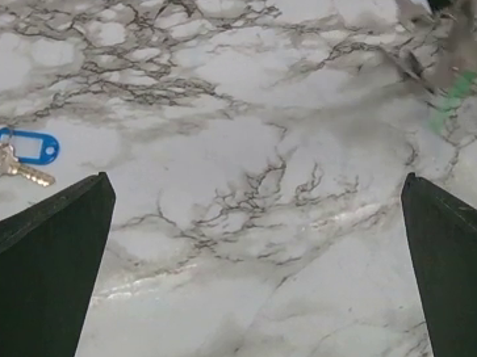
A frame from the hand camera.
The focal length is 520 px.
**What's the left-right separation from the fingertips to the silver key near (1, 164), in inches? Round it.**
left by 7 inches

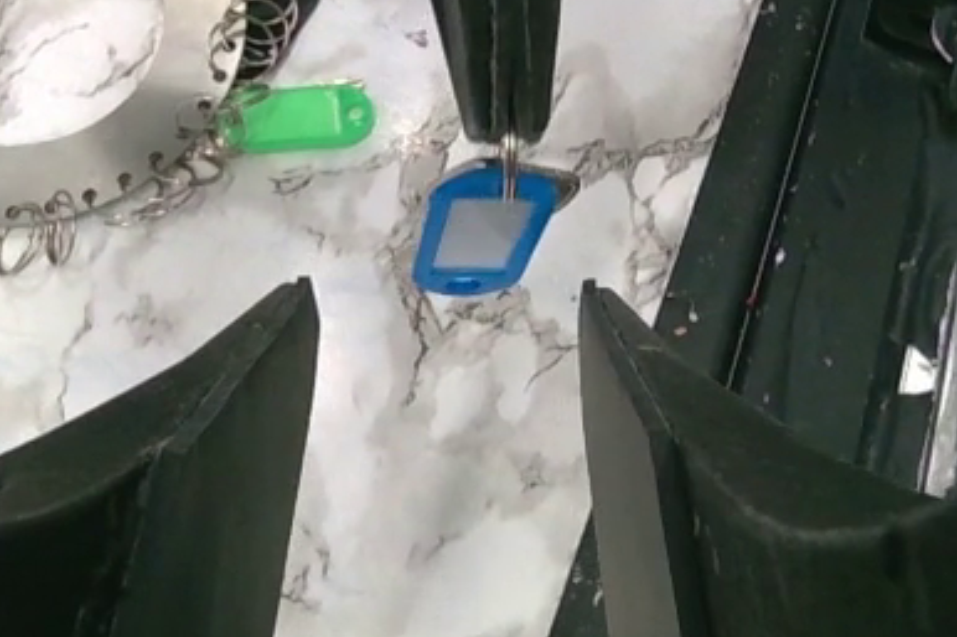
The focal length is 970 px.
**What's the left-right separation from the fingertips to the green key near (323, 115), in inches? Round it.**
left by 2 inches

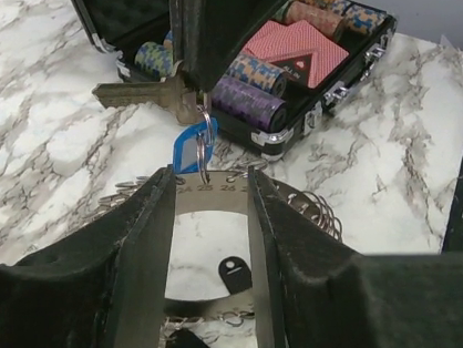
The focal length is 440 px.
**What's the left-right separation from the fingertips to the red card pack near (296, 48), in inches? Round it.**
right by 3 inches

